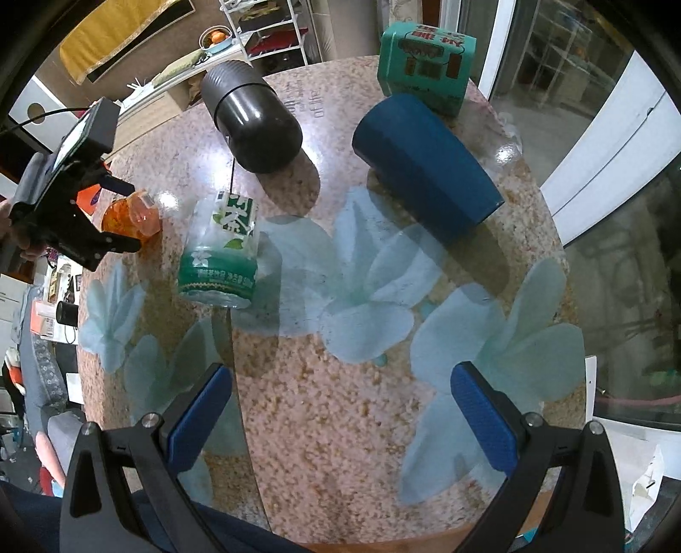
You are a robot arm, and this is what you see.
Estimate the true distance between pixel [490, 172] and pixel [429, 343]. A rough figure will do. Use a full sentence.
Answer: The distance separating pixel [490, 172] and pixel [429, 343] is roughly 185 mm.
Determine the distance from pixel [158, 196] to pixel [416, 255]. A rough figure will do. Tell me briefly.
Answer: Straight-line distance, pixel [158, 196] to pixel [416, 255]: 325 mm.
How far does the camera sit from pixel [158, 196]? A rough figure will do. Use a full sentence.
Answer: Pixel [158, 196] lies at roughly 268 mm from the camera.
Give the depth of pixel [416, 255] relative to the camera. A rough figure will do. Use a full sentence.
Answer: The camera sees pixel [416, 255] at a depth of 210 mm.
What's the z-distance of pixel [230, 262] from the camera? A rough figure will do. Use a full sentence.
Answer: The estimated depth of pixel [230, 262] from the camera is 170 mm.
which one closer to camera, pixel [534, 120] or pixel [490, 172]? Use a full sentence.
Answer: Checking pixel [534, 120] against pixel [490, 172], the one with less depth is pixel [490, 172].
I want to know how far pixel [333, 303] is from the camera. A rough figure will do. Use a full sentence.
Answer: The camera depth at pixel [333, 303] is 210 mm.
